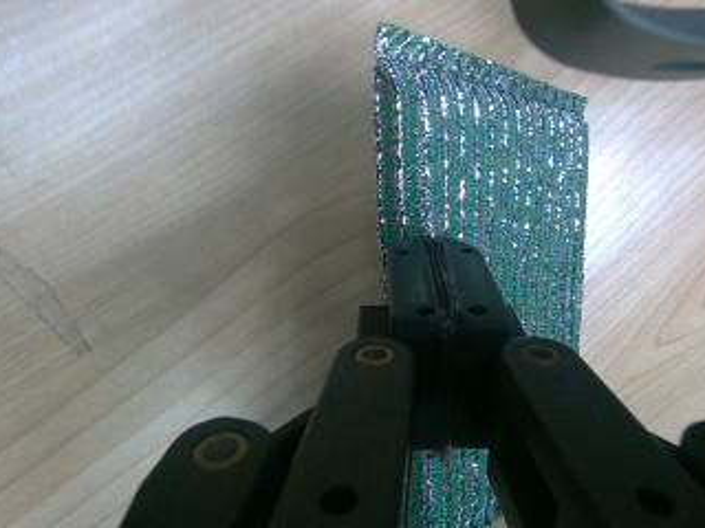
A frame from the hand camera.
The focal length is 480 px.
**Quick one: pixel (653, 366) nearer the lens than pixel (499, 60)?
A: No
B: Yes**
A: No

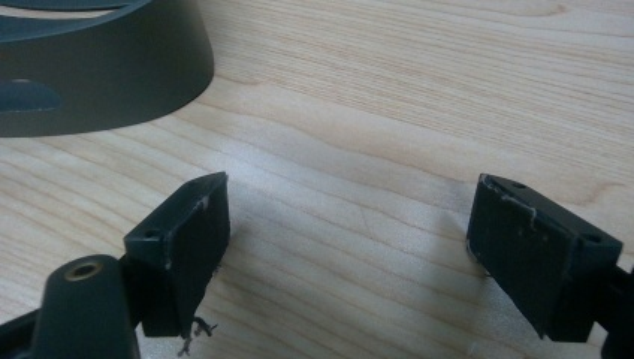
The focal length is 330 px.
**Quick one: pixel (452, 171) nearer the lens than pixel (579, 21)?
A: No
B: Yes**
B: Yes

